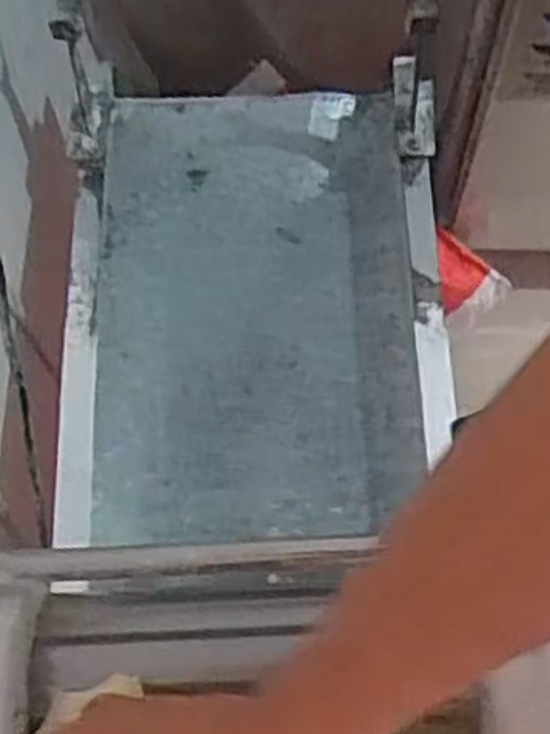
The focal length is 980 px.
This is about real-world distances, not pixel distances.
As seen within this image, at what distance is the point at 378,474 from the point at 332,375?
4.44 inches

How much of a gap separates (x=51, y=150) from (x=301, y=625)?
0.749 meters

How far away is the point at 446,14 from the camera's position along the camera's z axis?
1.201m

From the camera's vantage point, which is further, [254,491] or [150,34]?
[150,34]

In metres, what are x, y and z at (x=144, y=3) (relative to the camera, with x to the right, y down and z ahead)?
(-0.169, -0.471, 1.304)

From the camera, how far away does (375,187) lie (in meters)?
1.074

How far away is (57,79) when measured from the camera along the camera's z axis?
3.583ft

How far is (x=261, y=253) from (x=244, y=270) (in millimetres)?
30

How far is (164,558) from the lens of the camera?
46.0 cm

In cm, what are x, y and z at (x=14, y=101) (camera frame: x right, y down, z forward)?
(-26.4, -26.9, 101.9)

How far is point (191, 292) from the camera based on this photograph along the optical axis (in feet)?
3.324

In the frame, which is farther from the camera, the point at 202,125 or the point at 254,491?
the point at 202,125

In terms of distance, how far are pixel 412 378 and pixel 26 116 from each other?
1.603 ft

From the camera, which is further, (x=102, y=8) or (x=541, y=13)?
(x=102, y=8)

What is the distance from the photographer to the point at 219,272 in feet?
3.370

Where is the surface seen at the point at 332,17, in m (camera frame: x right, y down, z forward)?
(0.073, -0.443, 1.268)

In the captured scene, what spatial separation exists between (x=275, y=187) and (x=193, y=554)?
0.673m

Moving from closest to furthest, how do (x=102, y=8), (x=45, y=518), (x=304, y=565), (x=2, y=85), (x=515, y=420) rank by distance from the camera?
(x=515, y=420)
(x=304, y=565)
(x=45, y=518)
(x=2, y=85)
(x=102, y=8)

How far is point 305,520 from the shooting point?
0.911 m

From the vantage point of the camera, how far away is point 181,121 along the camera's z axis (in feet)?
3.612

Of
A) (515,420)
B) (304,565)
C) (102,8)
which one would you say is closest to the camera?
(515,420)

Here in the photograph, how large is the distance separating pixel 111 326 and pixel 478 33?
0.608 metres

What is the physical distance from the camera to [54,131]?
1103mm
